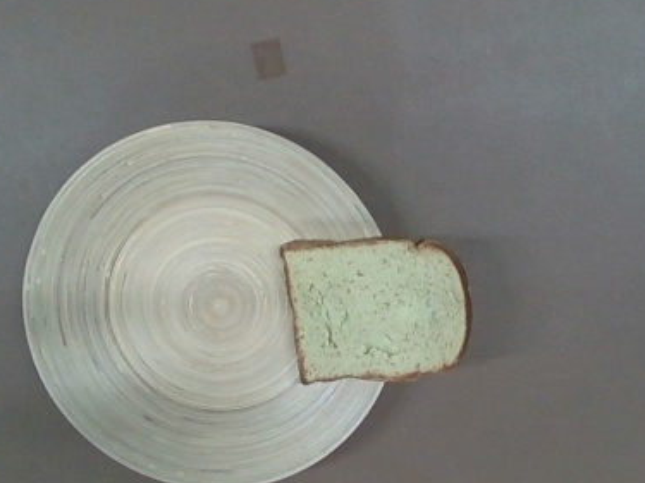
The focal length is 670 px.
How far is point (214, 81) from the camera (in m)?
0.542
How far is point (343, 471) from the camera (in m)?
0.583
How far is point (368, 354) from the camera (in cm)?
51.5
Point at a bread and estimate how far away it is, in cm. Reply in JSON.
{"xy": [382, 310], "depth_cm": 50.6}
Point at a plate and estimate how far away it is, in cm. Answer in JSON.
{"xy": [157, 301], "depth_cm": 56.1}
